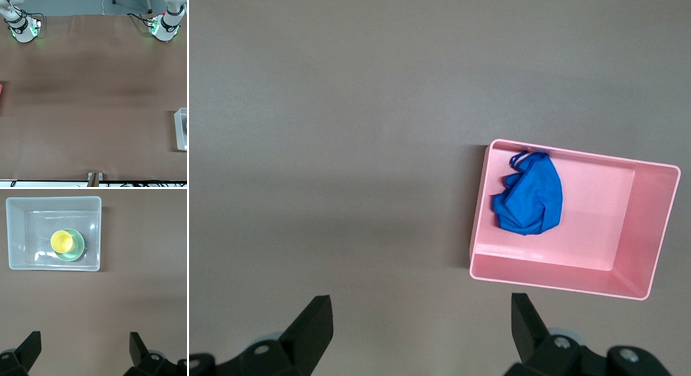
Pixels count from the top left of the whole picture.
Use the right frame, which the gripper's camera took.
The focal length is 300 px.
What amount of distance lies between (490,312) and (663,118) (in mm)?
523

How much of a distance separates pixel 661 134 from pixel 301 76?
0.707 meters

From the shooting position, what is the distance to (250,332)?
64.7cm

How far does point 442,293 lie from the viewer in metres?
0.637

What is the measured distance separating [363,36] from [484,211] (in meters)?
0.405

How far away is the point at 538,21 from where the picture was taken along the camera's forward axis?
0.560m

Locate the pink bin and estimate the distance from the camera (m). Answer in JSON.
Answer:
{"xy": [628, 227], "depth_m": 0.602}

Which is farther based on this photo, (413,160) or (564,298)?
(564,298)

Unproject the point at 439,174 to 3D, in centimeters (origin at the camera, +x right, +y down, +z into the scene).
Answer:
(-0.5, -2.9, 60.0)

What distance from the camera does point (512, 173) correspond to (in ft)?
1.968

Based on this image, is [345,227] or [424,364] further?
[424,364]

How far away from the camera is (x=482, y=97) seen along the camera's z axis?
580 mm

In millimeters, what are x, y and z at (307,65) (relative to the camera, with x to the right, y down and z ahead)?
(-253, -234, 569)

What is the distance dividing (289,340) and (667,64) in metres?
0.732

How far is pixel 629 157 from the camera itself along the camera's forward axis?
0.598 meters

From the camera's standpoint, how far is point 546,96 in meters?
0.580

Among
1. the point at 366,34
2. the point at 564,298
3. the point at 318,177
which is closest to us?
the point at 366,34

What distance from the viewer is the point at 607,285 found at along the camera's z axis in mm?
573
